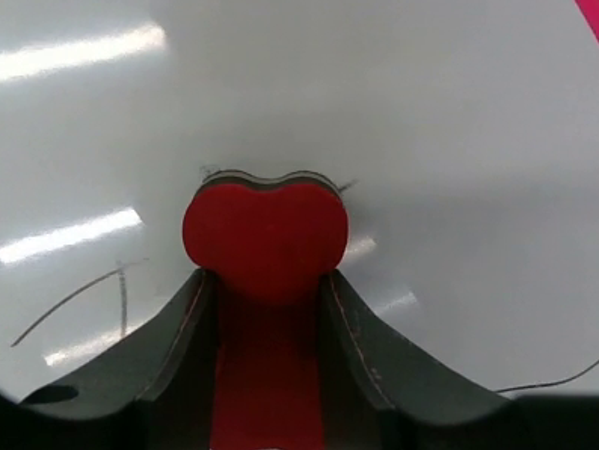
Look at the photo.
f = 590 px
How far is the spot at column 393, row 277 beyond the bright red eraser at column 264, row 239 as seen from the camera? Tell me briefly. -> Around 0.06 metres deeper.
Please estimate how far the bright red eraser at column 264, row 239 lies from the spot at column 393, row 277. Tell me briefly. -> I get 0.07 metres.
Determine the distance from the spot at column 344, row 281 to the spot at column 317, row 129. Tell me briefly. -> It comes to 0.07 metres.
